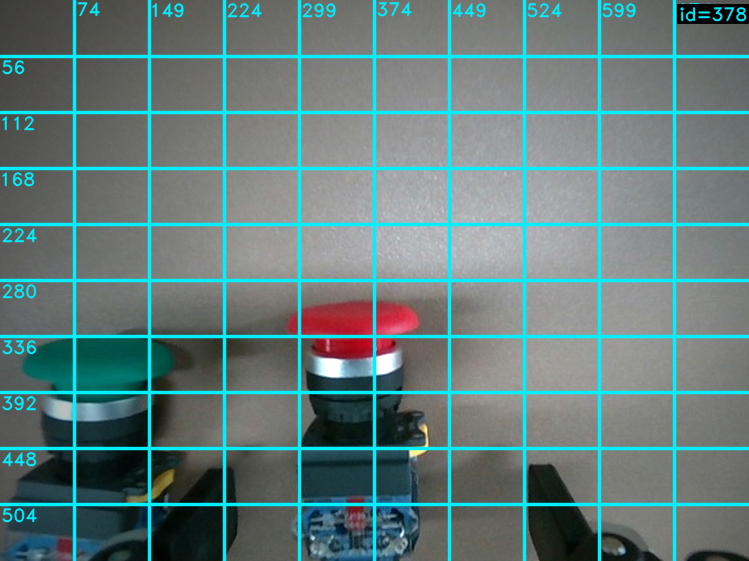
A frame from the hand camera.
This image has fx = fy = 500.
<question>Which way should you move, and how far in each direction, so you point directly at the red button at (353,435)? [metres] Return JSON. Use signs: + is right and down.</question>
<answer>{"right_m": -0.008, "down_m": -0.017}</answer>
